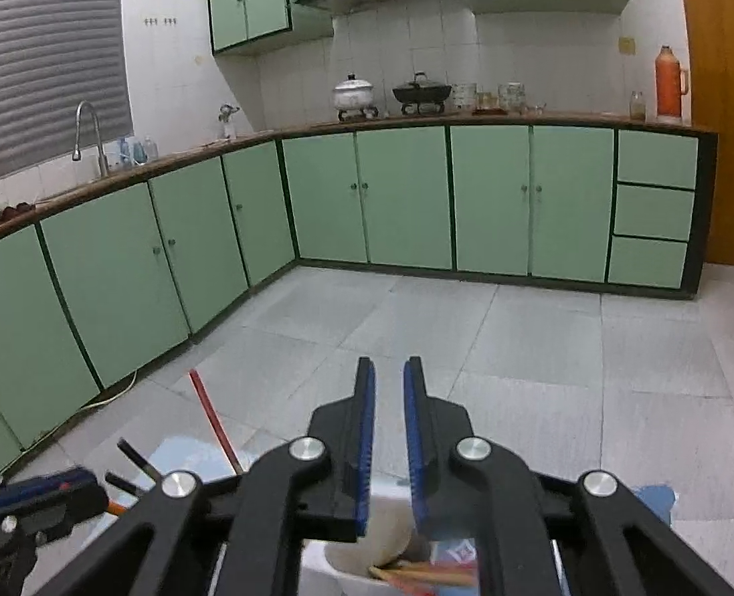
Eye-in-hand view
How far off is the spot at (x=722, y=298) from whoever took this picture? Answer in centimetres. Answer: 143.3 cm
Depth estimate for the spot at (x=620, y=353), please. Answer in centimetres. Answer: 128.7 cm
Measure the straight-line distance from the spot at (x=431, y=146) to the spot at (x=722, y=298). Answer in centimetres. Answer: 161.9 cm
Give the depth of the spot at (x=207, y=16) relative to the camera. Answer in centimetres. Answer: 200.2 cm
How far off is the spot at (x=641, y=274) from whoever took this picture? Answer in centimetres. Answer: 153.2 cm
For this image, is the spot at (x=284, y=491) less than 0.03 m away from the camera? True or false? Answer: False
